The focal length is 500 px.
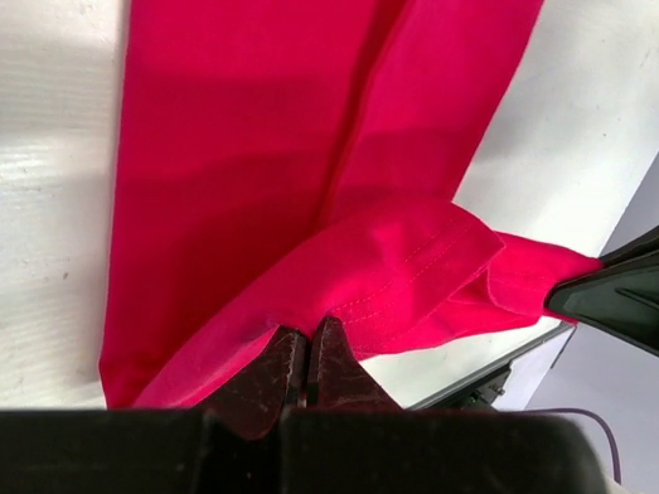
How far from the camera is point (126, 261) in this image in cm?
20.9

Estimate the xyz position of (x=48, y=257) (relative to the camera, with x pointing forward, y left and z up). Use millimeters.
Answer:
(193, 110, -4)

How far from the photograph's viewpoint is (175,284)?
23.2cm

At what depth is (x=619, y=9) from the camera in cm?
37.0

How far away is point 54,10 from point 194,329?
0.498 ft

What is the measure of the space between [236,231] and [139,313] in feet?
0.192

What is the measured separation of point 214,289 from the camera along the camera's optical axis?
0.248 m

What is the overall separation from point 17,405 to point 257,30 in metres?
0.191

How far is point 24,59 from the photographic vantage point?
156mm

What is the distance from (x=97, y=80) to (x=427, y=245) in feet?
0.431

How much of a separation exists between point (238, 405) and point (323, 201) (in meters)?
0.190

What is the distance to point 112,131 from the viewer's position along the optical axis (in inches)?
7.25

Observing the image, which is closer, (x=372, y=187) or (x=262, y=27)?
(x=262, y=27)

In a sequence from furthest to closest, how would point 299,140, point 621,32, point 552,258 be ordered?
point 621,32, point 552,258, point 299,140

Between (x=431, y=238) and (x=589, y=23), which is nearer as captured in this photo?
(x=431, y=238)

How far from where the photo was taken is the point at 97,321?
0.222 metres

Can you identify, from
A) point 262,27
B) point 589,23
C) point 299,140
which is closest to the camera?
point 262,27

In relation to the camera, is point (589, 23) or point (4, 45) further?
point (589, 23)

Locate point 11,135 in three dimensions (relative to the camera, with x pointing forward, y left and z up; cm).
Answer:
(16.4, 10.4, 3.7)

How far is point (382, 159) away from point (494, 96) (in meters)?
0.089

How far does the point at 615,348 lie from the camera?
2.445 ft

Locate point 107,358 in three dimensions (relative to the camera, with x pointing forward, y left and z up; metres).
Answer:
(0.228, 0.103, -0.052)

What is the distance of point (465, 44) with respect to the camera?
0.263 meters
